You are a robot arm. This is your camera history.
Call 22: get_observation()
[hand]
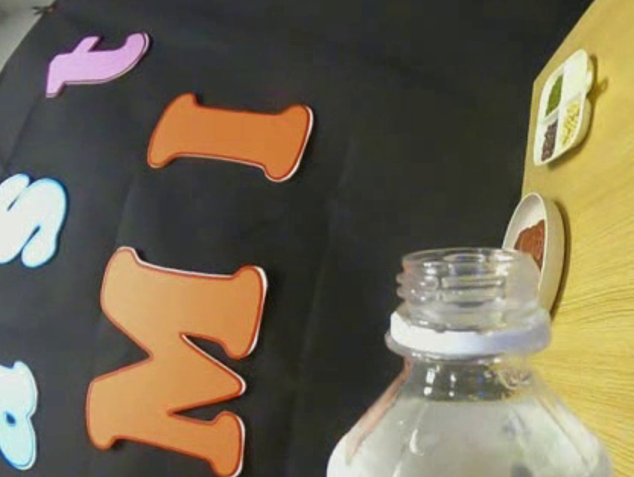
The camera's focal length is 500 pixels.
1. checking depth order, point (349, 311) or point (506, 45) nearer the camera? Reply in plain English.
Point (349, 311) is the nearer one.
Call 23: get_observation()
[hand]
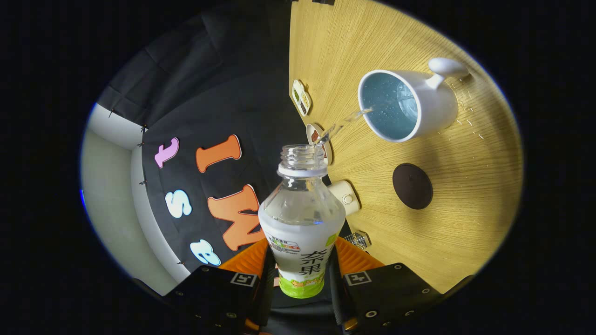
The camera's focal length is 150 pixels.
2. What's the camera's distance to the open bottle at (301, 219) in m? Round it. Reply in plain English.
Estimated at 0.09 metres.
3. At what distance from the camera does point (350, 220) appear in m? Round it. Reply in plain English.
I'd say 0.67 metres.
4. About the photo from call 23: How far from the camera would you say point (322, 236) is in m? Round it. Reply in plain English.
Depth: 0.09 metres.
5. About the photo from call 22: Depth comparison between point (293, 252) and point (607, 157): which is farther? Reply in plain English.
I think point (293, 252).
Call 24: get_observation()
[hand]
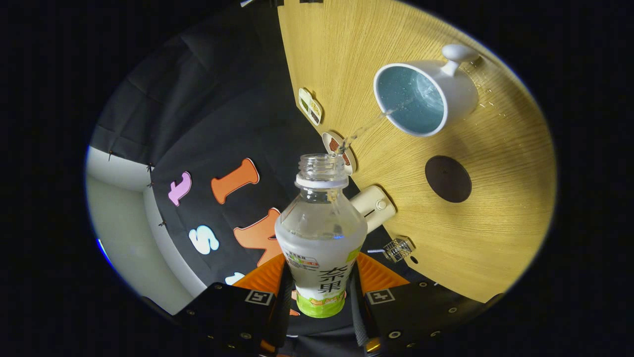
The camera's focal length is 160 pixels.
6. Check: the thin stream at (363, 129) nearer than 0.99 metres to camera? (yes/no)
Yes
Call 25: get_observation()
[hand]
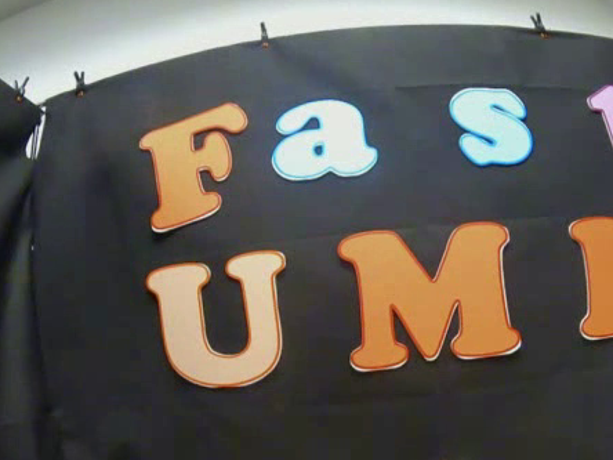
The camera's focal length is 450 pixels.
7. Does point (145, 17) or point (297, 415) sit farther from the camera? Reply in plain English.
Point (145, 17) is the more distant one.
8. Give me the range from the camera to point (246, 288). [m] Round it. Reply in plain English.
0.91 metres, roughly.
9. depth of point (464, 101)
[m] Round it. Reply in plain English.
1.02 metres, roughly.
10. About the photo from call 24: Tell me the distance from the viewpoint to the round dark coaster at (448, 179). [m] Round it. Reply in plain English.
Estimated at 0.25 metres.
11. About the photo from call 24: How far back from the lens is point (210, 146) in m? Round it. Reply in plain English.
0.83 metres, roughly.
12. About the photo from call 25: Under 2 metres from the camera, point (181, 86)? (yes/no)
Yes
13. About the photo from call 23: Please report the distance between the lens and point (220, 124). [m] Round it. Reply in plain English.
0.80 metres.
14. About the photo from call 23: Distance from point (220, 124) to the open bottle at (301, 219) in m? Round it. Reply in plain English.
Best guess: 0.95 metres.
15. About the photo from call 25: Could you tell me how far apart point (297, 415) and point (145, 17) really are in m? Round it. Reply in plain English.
Around 1.52 metres, point to point.
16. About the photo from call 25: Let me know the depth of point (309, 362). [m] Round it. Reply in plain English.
Close to 0.85 metres.
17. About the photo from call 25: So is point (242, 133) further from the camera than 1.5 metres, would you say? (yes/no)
No
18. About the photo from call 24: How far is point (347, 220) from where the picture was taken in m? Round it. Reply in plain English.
Point (347, 220) sits about 0.09 metres away.
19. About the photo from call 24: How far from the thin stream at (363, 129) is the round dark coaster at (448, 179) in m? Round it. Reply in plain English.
Roughly 0.27 metres.
